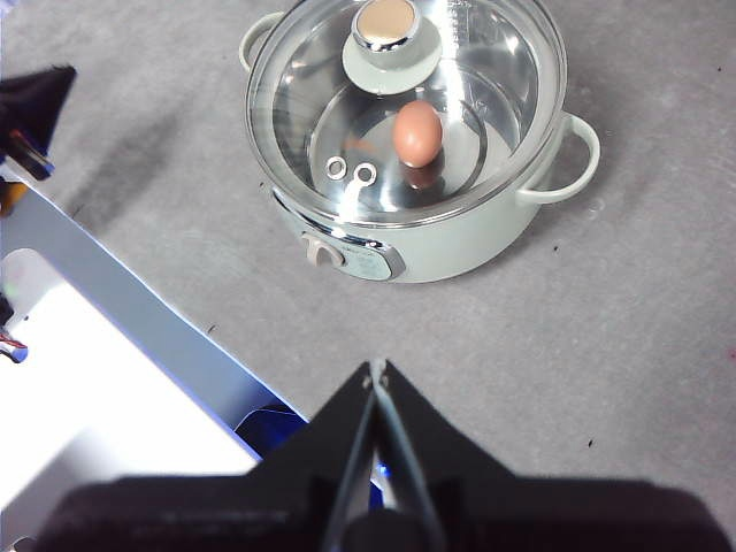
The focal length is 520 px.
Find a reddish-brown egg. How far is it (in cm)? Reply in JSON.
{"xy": [416, 131], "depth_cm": 37.9}
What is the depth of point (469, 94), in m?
0.471
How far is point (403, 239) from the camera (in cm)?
36.7
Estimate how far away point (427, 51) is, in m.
0.350
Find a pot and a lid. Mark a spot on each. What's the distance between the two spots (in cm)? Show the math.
Pot: at (460, 246), depth ≈ 39.2 cm
Lid: at (335, 104), depth ≈ 49.9 cm
Gap across the image ≈ 17.6 cm
Depth gap = 49.9 - 39.2 = 10.7 cm
Straight-line distance = √(gap across the image² + depth gap²) = √(17.6² + 10.7²) = 20.6 cm
